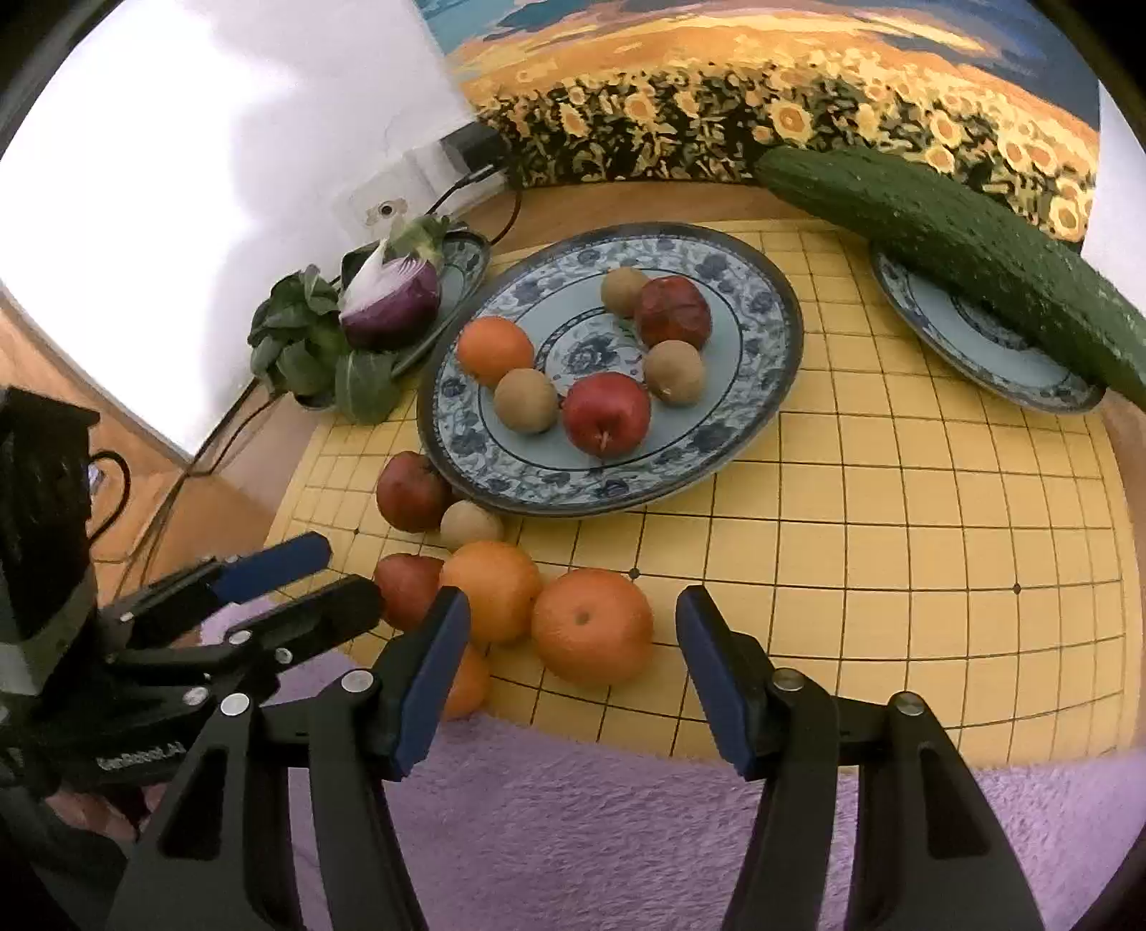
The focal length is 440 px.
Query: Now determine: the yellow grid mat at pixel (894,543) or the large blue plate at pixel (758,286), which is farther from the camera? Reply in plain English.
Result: Of the yellow grid mat at pixel (894,543) and the large blue plate at pixel (758,286), the camera is farther from the large blue plate.
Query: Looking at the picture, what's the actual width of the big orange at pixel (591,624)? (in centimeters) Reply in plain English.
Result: The big orange at pixel (591,624) is approximately 3.4 cm in width.
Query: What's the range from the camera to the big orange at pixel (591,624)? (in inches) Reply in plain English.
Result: In this image, the depth of the big orange at pixel (591,624) is roughly 4.4 in.
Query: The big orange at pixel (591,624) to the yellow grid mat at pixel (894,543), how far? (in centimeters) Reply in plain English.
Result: In the real scene, the big orange at pixel (591,624) and the yellow grid mat at pixel (894,543) are separated by 10.3 cm, point to point.
